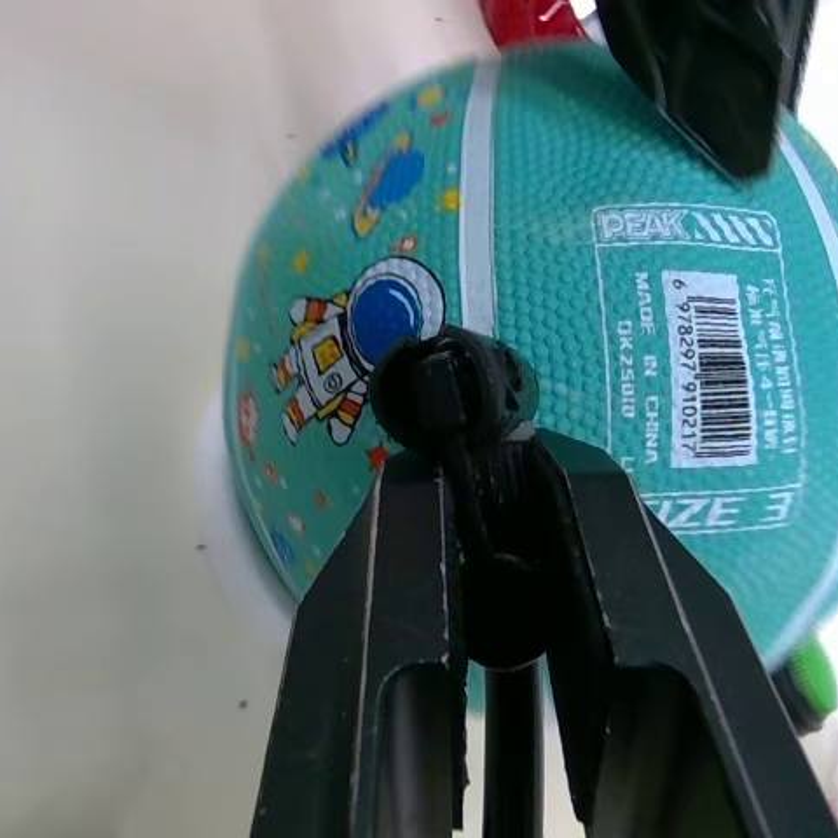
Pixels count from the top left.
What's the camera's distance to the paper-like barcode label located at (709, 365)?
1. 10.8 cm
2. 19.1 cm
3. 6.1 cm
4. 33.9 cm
1.
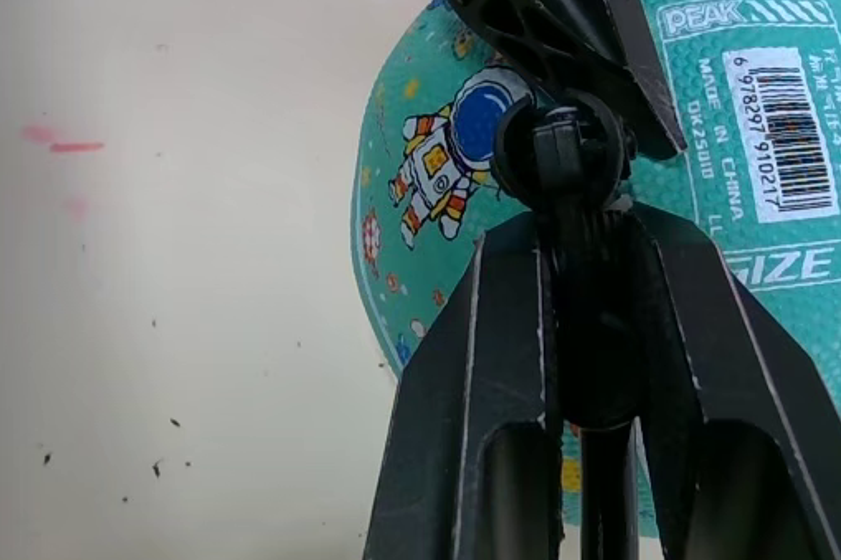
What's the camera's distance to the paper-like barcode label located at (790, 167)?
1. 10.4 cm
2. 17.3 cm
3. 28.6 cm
1.
